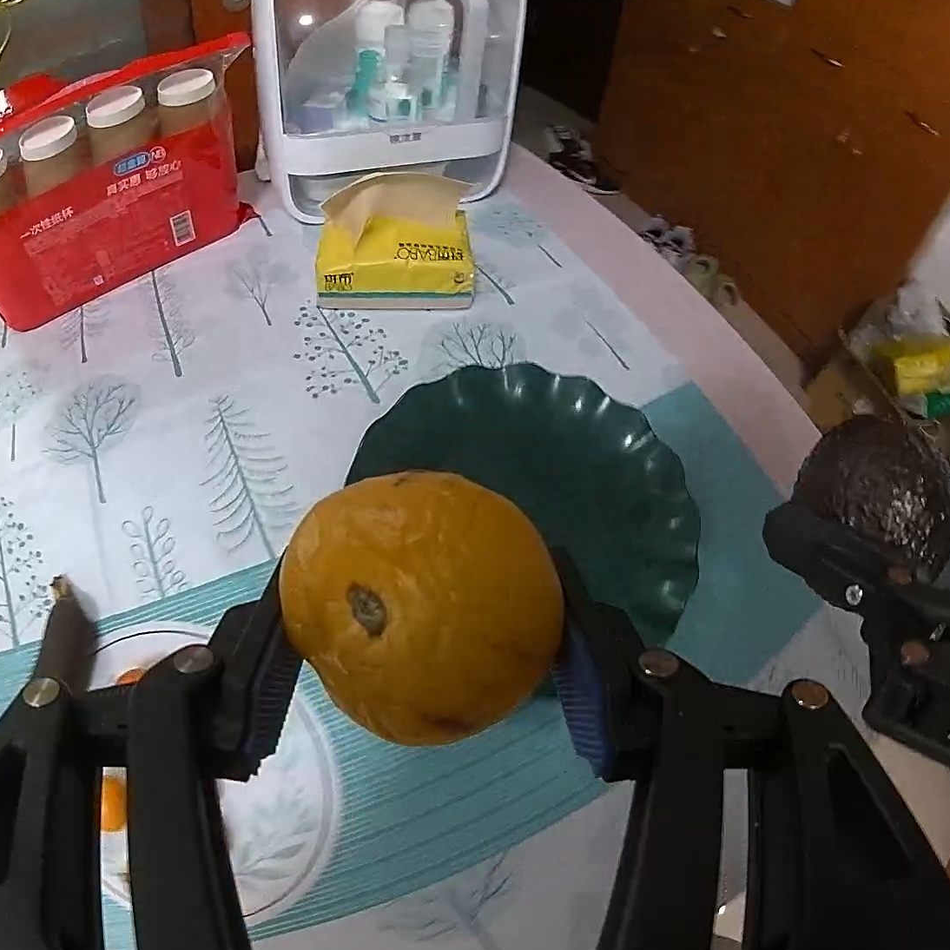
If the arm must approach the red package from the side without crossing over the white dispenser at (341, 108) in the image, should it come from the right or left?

left

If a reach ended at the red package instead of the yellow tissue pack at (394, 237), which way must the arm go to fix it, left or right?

right

